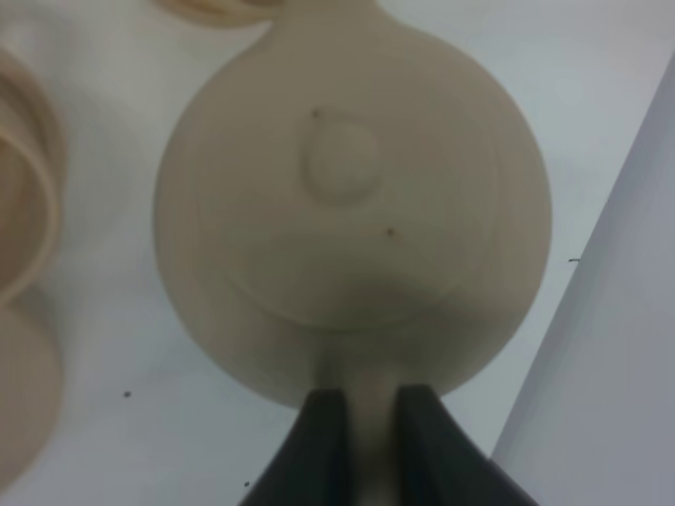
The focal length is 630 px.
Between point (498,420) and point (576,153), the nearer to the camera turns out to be point (576,153).
